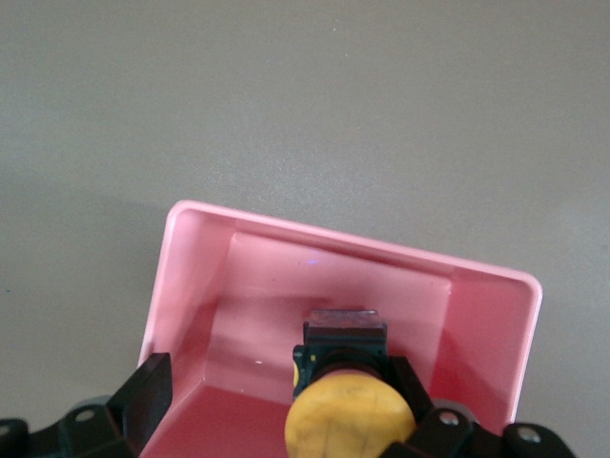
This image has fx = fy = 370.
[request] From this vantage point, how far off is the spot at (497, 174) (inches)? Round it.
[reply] It's 8 inches away.
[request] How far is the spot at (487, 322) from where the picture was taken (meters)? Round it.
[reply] Roughly 0.16 meters.
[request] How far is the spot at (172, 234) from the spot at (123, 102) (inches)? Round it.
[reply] ~5 inches
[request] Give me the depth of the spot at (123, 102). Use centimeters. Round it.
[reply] I'd estimate 21 centimeters.
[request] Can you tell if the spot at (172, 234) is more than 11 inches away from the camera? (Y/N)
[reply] N
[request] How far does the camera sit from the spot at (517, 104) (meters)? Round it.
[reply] It's about 0.20 meters away.
